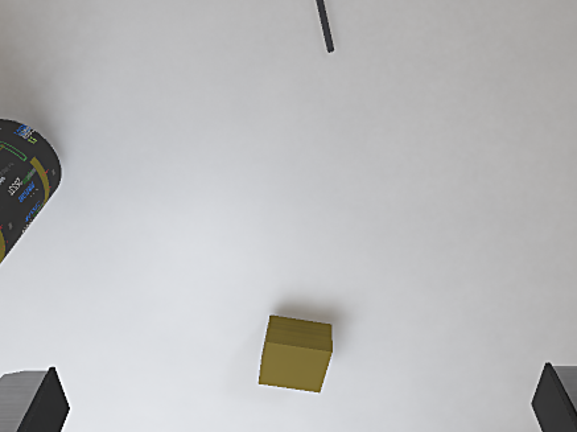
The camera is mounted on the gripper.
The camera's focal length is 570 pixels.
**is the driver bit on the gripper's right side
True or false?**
true

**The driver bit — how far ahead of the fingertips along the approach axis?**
0.220 m

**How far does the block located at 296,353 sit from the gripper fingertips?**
0.282 m

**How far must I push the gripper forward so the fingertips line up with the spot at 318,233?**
0.223 m

